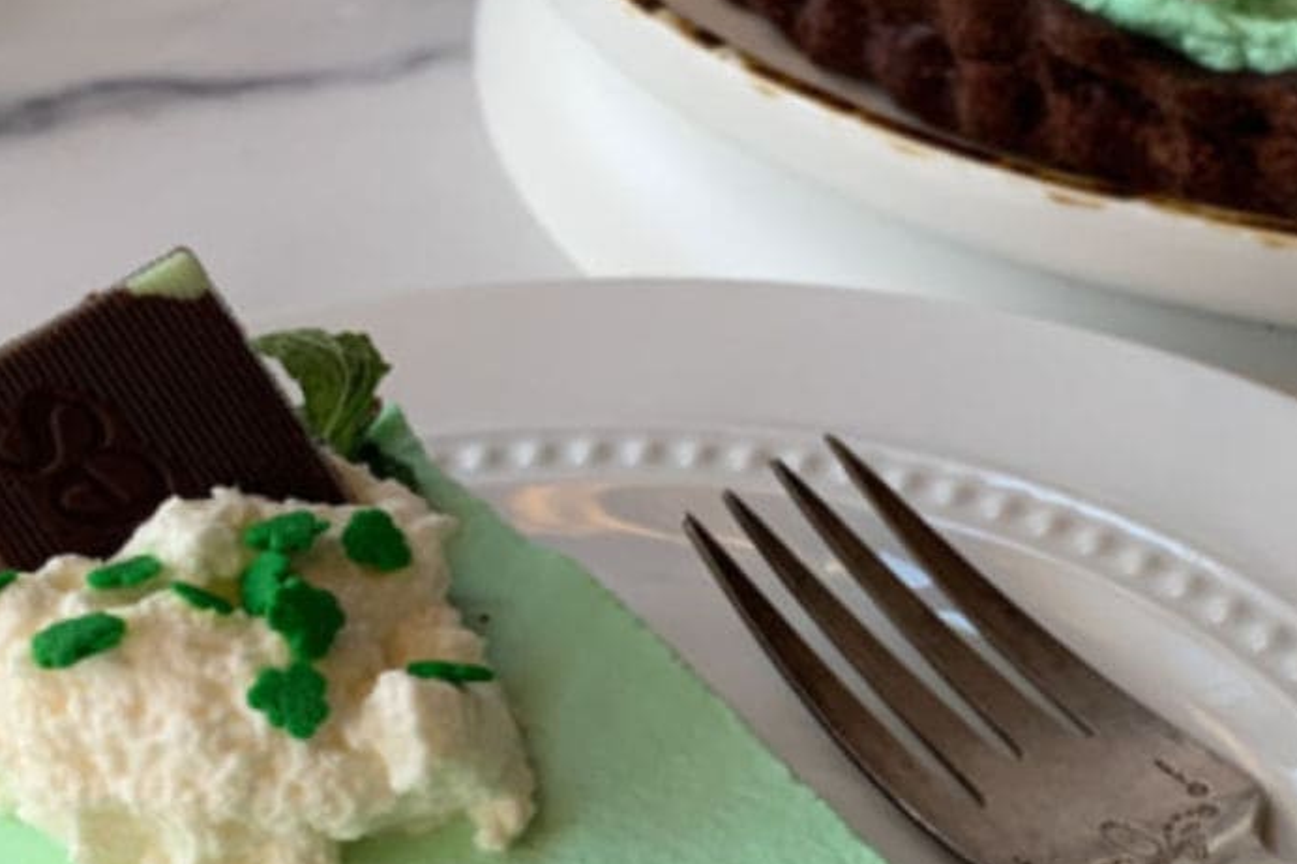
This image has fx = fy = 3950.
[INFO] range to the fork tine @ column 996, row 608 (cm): 29.4
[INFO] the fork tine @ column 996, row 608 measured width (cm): 0.3
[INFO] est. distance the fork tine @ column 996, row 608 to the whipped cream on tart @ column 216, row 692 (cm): 6.1
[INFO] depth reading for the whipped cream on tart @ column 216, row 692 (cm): 26.1
